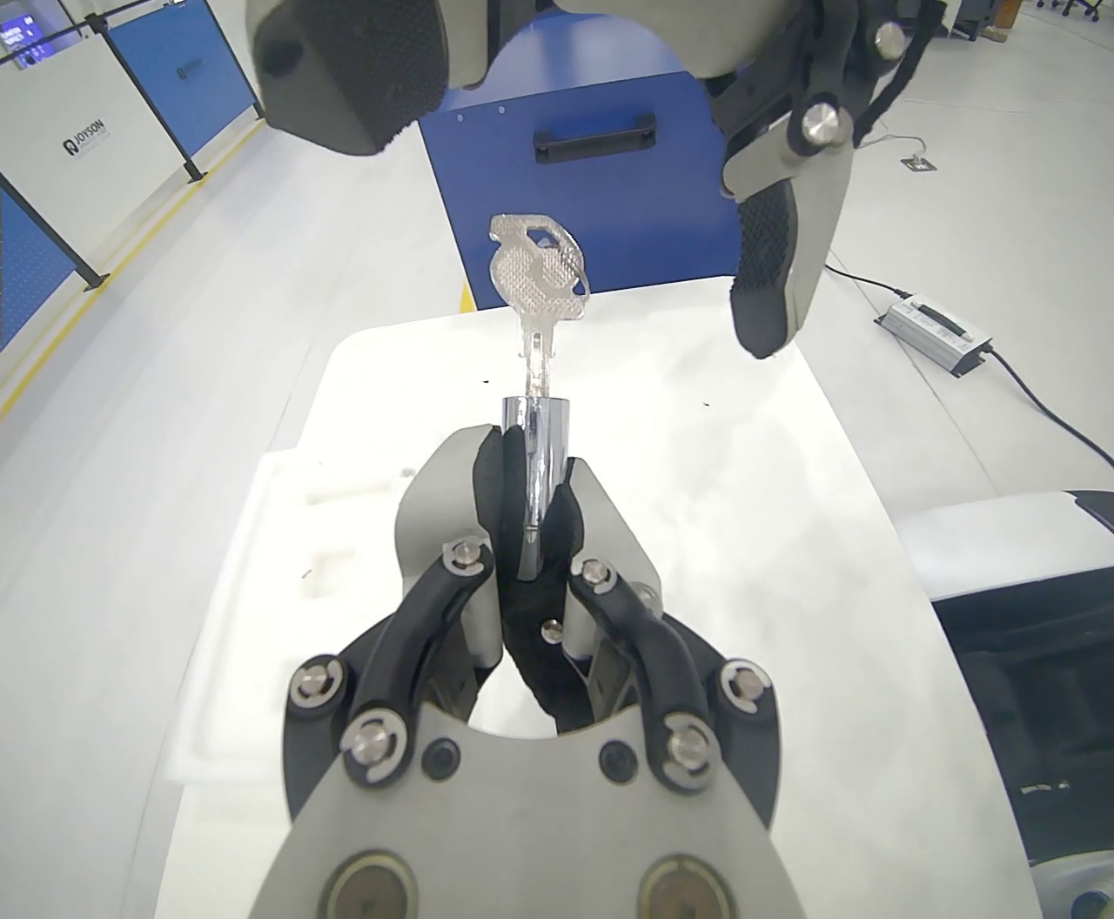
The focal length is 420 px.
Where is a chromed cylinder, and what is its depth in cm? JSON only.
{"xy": [543, 419], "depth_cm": 11.3}
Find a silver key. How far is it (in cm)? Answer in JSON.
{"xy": [535, 278], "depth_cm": 11.4}
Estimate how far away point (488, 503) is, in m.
0.105
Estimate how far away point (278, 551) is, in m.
0.382
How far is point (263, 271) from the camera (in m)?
2.041
